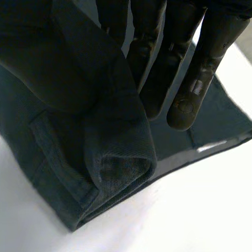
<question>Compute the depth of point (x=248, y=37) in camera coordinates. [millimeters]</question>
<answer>591 millimetres.</answer>
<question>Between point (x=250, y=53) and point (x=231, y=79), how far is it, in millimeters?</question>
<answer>176 millimetres.</answer>
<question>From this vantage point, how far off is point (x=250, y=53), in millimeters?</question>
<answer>599 millimetres.</answer>
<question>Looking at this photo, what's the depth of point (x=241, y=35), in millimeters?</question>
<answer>599 millimetres.</answer>
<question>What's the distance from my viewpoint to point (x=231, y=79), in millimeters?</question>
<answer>495 millimetres.</answer>
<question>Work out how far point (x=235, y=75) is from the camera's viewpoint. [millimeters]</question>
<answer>511 millimetres.</answer>
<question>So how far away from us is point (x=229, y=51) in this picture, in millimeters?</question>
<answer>564 millimetres.</answer>
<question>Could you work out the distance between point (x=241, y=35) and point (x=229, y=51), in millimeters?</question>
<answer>86 millimetres.</answer>
